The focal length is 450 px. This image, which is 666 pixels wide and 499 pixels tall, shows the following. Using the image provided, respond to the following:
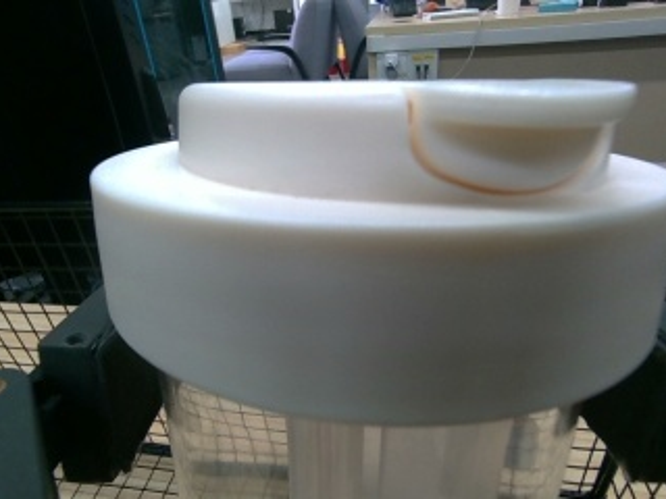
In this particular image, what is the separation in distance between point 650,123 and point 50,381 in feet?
5.22

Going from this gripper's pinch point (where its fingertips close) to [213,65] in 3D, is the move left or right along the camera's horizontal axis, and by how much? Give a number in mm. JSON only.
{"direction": "left", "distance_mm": 455}

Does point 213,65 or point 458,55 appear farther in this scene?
point 213,65

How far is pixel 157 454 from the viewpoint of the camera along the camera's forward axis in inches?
10.24

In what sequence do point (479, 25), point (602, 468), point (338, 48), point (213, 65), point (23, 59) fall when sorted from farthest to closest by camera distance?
point (338, 48)
point (213, 65)
point (479, 25)
point (23, 59)
point (602, 468)

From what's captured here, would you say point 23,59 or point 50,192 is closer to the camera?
point 23,59

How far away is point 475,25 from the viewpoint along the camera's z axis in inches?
47.86

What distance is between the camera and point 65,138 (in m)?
1.19

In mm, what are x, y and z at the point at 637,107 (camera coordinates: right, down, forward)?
(848, -397, 1275)

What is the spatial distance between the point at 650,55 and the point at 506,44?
36.8cm

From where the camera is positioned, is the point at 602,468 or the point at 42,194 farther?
the point at 42,194

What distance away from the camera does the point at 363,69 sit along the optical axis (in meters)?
3.41

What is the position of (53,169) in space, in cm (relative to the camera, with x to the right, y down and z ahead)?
(-78.8, -22.6, 124.3)

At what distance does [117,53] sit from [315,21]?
7.480ft

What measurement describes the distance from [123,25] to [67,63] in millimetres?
168

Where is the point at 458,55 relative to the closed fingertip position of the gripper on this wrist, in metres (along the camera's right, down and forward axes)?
(0.342, -0.545, 1.143)

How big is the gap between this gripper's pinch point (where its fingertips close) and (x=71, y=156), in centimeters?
134.5

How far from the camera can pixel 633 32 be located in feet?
3.81

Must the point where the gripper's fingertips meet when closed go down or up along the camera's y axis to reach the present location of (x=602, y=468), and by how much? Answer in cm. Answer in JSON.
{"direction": "down", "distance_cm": 9.2}

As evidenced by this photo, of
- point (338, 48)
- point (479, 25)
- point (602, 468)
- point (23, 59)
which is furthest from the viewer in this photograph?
point (338, 48)

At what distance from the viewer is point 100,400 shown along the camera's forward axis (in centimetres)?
6.9

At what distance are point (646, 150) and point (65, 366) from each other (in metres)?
1.62

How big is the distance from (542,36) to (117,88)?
3.643 ft

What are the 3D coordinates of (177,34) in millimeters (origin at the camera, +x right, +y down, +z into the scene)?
(-518, -720, 1488)

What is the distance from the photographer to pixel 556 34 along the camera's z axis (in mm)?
1192

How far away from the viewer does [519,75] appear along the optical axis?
4.155 feet

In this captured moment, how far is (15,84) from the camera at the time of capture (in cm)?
112.2
